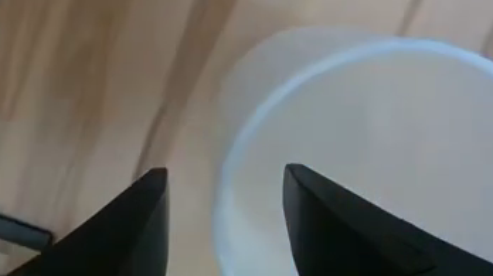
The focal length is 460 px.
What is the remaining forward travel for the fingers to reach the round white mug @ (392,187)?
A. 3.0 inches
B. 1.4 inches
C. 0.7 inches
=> A. 3.0 inches
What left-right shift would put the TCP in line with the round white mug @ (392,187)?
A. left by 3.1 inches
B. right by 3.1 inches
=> B. right by 3.1 inches
